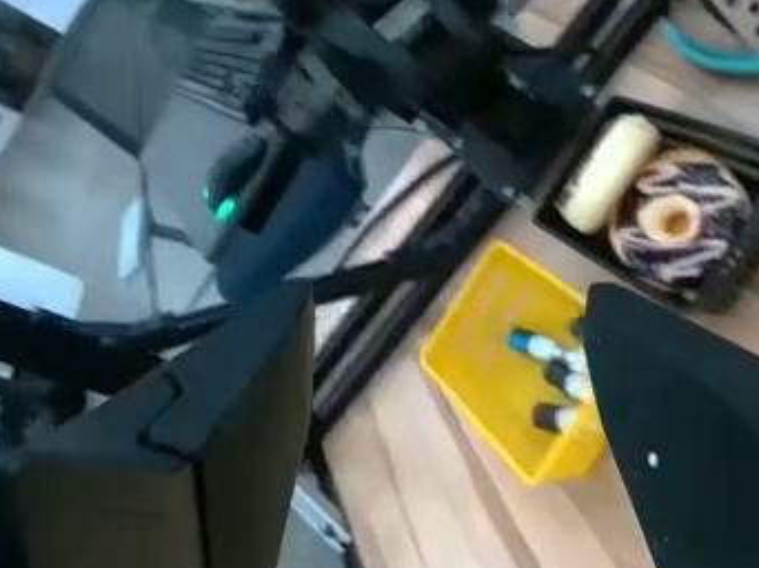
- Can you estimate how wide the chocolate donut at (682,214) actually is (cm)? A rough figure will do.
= 7
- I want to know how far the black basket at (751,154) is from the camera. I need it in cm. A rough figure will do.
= 43
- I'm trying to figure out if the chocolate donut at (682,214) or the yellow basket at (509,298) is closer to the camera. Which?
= chocolate donut
